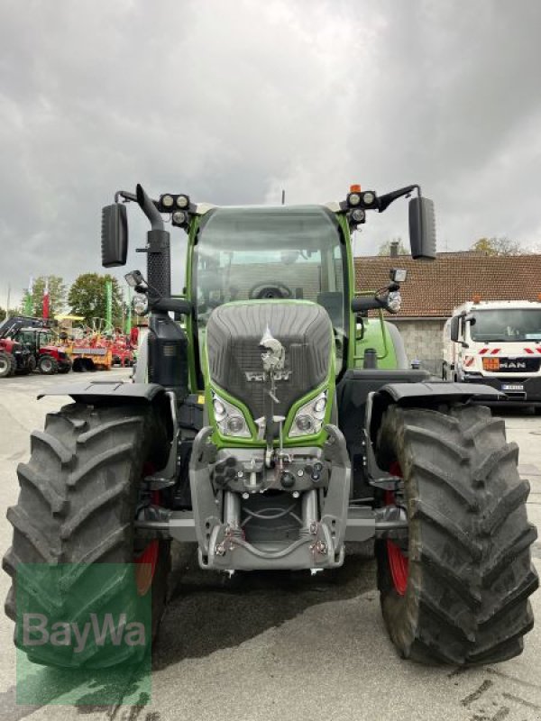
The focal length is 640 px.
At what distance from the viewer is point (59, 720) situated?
2.55 metres

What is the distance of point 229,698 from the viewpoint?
8.75 feet

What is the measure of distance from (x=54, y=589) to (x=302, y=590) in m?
1.76

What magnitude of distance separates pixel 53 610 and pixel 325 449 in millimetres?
1308

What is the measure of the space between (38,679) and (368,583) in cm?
200

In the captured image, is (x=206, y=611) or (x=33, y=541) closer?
(x=33, y=541)

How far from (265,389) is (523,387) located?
11155mm

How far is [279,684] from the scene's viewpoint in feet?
9.12

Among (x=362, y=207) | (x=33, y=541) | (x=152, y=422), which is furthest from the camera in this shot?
(x=362, y=207)

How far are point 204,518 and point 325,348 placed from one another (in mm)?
1004

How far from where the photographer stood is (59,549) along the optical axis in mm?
2590

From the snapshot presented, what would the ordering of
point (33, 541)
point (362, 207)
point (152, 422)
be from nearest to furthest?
1. point (33, 541)
2. point (152, 422)
3. point (362, 207)

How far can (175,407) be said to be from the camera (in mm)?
3586

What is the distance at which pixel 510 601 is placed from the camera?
262 cm

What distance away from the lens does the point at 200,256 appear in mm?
4270

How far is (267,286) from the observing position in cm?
422

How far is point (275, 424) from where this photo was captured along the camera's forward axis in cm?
290

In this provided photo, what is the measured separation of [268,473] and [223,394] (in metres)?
0.44

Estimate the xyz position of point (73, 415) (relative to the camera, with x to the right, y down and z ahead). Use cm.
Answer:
(-93, 26, 302)

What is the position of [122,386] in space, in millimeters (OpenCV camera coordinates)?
(-744, 129, 3188)

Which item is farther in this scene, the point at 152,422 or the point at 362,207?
the point at 362,207

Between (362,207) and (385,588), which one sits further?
(362,207)

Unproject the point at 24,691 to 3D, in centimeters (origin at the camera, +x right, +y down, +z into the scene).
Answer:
(-107, 145, 278)
